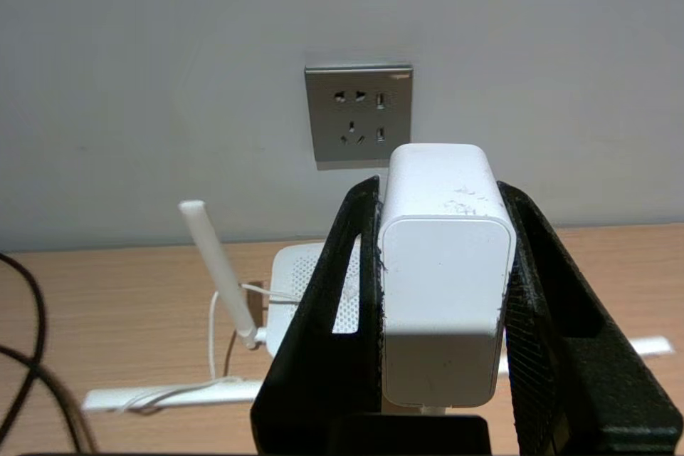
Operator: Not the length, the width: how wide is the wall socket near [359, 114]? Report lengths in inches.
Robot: 3.2
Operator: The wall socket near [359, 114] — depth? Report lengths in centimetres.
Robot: 37.4
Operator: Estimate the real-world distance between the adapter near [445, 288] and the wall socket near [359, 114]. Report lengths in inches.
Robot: 11.8
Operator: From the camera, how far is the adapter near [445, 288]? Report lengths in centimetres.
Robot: 9.2
